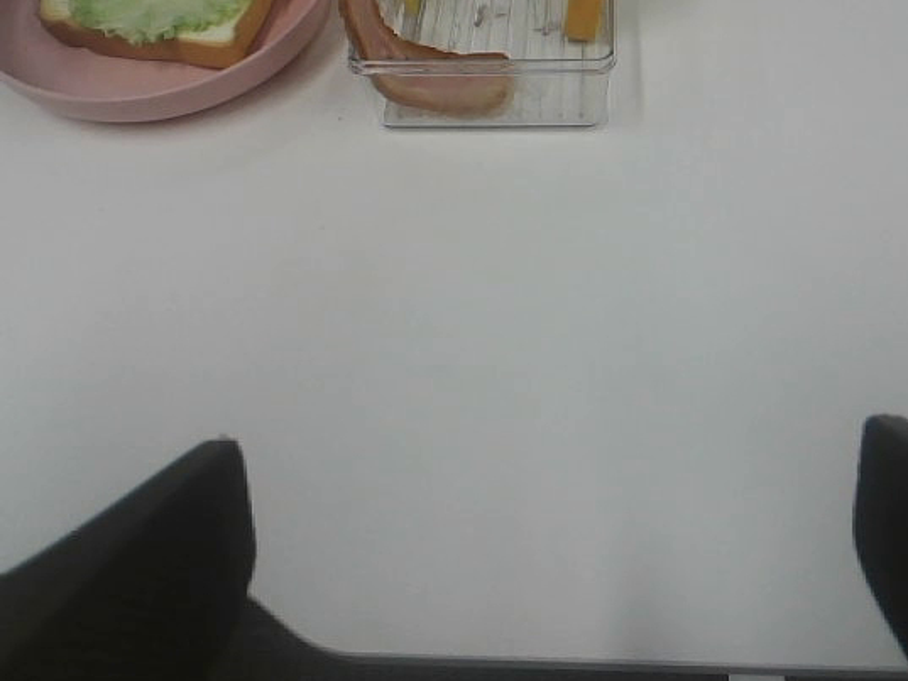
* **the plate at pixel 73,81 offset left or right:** 24.7 cm left
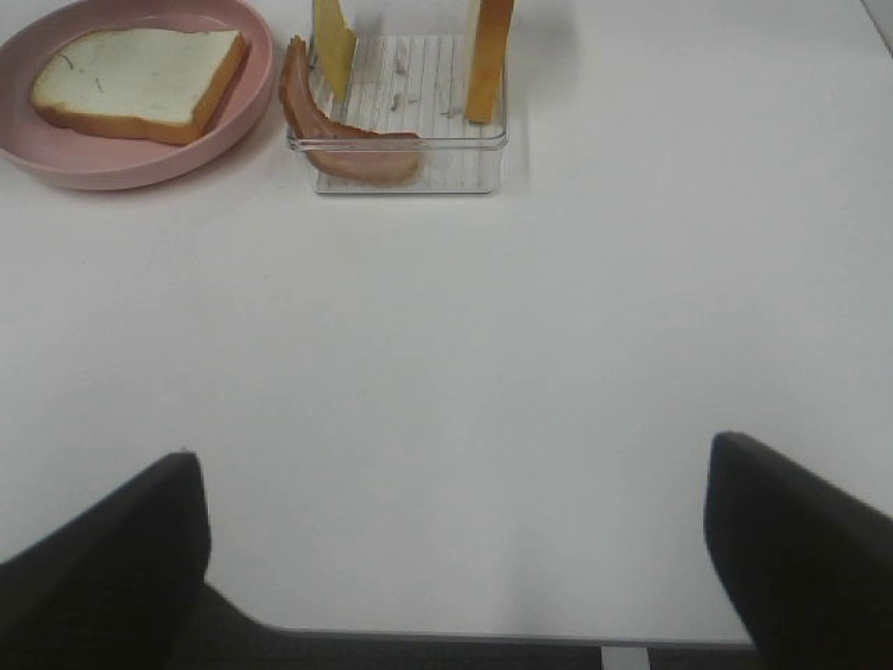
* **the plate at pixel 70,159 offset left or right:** 23.9 cm left
